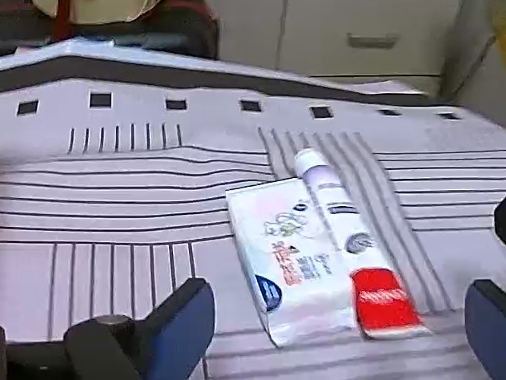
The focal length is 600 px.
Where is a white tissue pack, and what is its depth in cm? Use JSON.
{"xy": [298, 276], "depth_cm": 26.8}
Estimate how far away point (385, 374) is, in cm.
26.2
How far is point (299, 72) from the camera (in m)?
1.13
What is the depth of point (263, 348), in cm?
26.3
